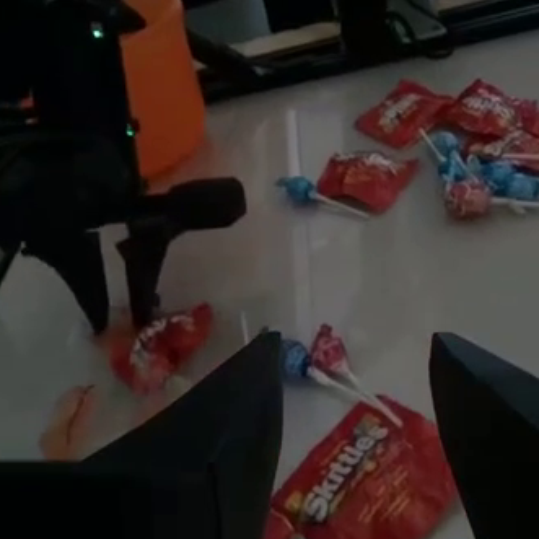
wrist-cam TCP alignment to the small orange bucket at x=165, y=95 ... 144 mm to the left; 30 mm up
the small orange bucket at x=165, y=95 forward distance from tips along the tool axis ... 404 mm
